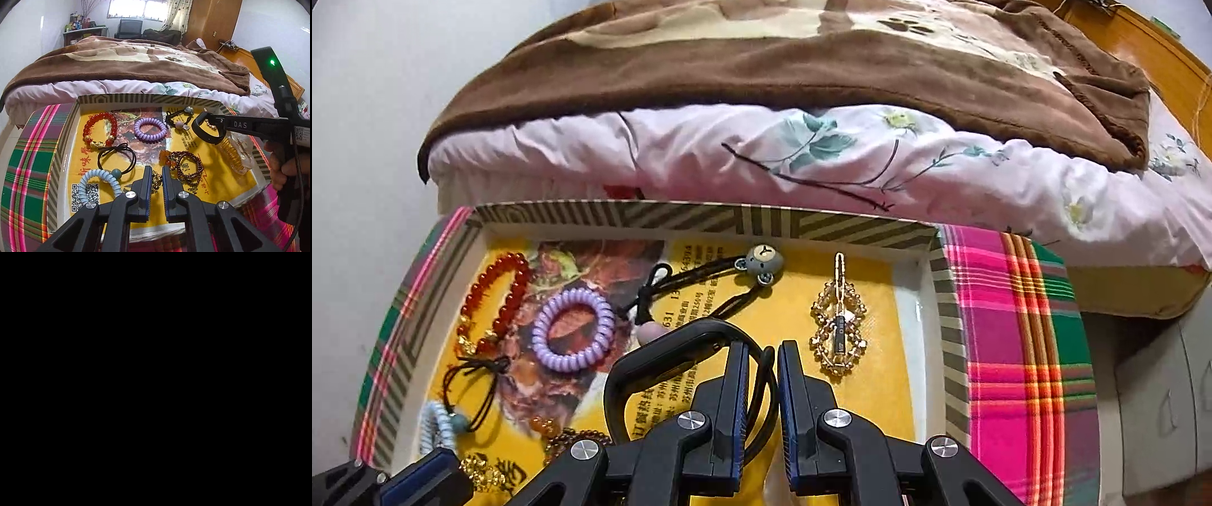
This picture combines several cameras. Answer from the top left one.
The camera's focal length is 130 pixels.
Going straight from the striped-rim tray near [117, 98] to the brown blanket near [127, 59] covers 0.548 meters.
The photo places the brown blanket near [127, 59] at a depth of 0.667 meters.
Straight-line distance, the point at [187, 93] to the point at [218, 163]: 0.347 meters.
